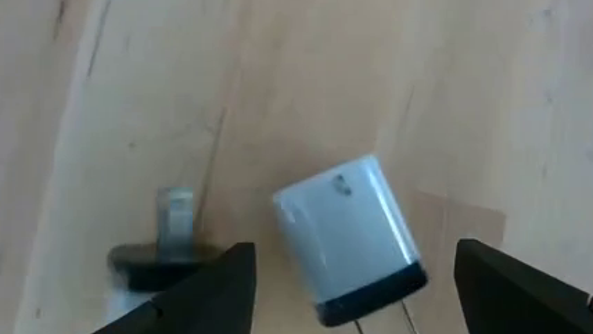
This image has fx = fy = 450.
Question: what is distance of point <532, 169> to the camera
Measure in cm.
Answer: around 14.2 cm

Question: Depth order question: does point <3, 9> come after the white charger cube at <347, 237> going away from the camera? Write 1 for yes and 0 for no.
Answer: 1

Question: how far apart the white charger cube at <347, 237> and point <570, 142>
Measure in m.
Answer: around 0.088 m

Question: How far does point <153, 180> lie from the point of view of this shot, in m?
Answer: around 0.140 m

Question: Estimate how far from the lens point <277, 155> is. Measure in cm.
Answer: around 14.1 cm

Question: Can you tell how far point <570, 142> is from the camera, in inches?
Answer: around 5.6 in

